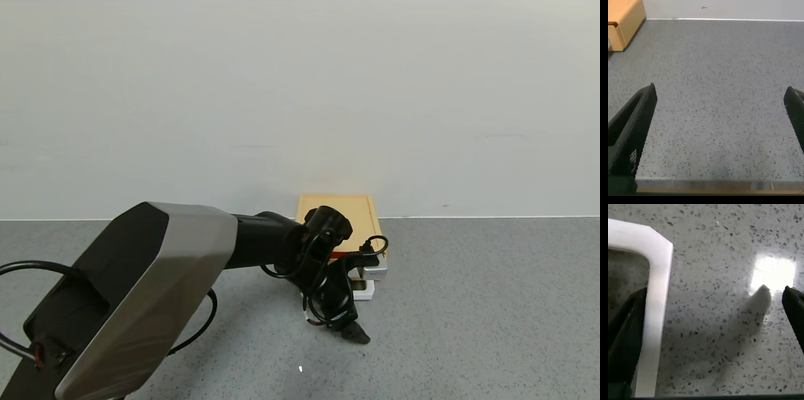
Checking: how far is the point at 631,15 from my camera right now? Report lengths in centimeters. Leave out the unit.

51.6

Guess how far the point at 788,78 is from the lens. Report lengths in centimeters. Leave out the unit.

40.4

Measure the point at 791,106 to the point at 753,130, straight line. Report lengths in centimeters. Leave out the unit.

20.1

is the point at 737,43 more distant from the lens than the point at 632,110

yes

